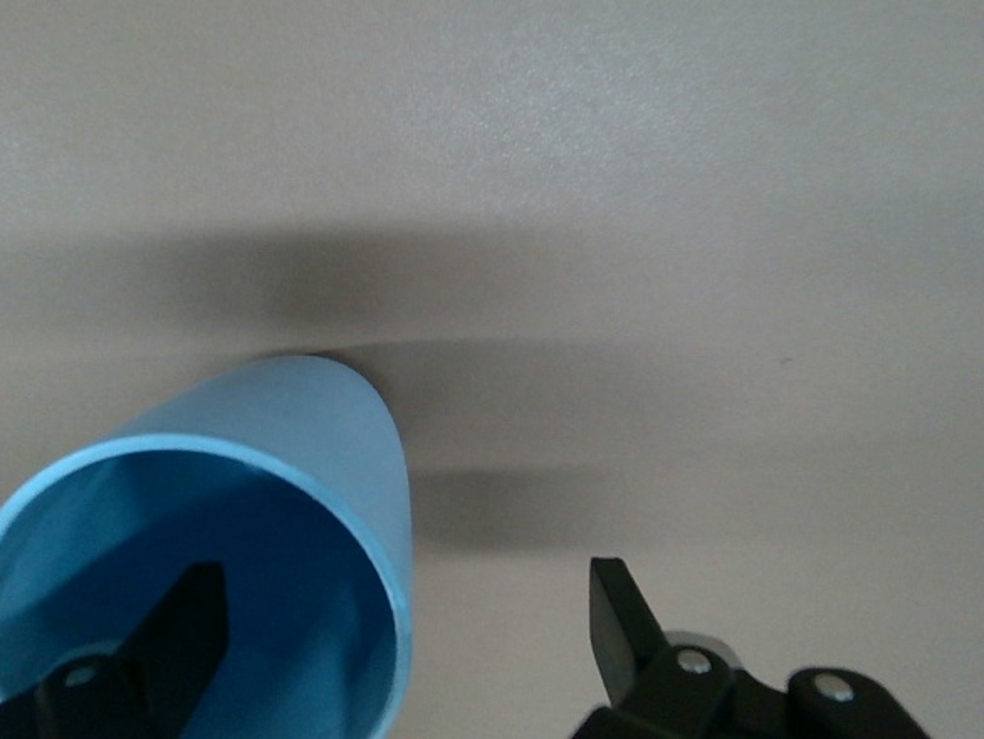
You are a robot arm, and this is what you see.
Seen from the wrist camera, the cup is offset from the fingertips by 7.3 centimetres left.
